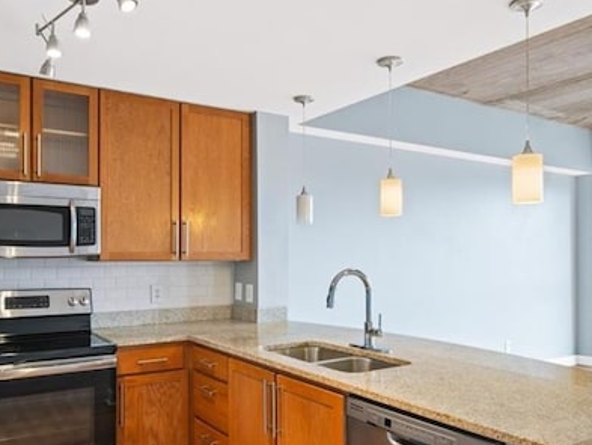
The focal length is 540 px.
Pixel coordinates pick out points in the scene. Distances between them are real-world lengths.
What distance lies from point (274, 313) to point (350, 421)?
5.89 ft

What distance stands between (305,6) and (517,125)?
427cm

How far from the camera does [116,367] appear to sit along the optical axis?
112 inches

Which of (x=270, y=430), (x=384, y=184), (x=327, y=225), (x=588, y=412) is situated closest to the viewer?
(x=588, y=412)

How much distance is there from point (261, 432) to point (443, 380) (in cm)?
93

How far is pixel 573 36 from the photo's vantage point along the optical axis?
147 inches

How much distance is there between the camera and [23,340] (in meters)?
2.88

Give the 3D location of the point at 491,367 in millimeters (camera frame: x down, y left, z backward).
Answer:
(605, -810, -2294)

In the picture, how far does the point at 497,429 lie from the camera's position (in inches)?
59.6

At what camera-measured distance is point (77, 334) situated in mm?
3109

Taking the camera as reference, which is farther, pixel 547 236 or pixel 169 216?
pixel 547 236

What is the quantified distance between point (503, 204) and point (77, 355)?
4.70m

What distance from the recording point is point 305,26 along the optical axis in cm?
242

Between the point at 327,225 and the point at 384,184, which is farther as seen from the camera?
the point at 327,225

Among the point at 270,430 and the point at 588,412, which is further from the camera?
the point at 270,430

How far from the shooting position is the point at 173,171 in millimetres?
3446

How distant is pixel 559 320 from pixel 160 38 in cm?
578

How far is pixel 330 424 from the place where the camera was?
6.87 feet

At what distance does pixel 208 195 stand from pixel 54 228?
1018 mm

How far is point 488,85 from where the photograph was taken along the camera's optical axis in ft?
16.0

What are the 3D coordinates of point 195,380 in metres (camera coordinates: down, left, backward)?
(0.93, 0.59, -3.09)

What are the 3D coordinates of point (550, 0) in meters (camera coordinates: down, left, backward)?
(-0.84, -0.97, -2.22)

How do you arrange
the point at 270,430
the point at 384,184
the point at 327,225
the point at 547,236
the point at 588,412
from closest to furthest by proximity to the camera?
the point at 588,412, the point at 270,430, the point at 384,184, the point at 327,225, the point at 547,236
